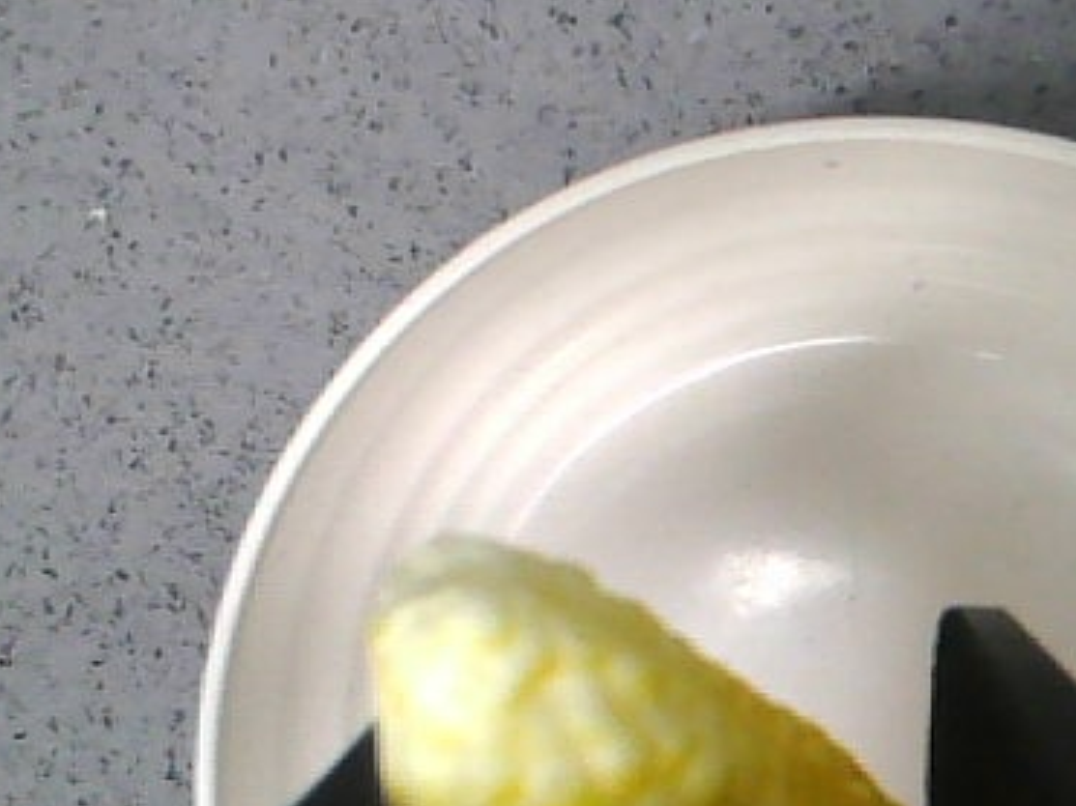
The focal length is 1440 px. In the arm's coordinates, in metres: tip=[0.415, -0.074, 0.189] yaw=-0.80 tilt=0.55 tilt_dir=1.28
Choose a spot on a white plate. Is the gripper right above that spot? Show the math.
White plate: at (830, 378)
Going straight down, the gripper lands at: (728, 714)
Error right in the picture ≈ -0.012 m, after correcting for the viewing angle (in raw pixels, the point is right of the landing spot)
Error up in the picture ≈ 0.037 m
Picture right, in the arm's axes = (cos(yaw), sin(yaw)) = (cos(-0.80), sin(-0.80)) = (0.697, -0.717)
Picture up, in the arm's axes = (-sin(yaw), cos(yaw)) = (0.717, 0.697)
Move = error right * picture right + error up * picture up = -0.012 * (0.697, -0.717) + 0.037 * (0.717, 0.697) = (0.018, 0.034) m
Target = tip + move = (0.415, -0.074) + (0.018, 0.034) = (0.433, -0.040) m
Length of the move = sqrt(0.018^2 + 0.034^2) = 0.038 m
Lined up (within 0.02 m)? 0.038 >= 0.02, so no
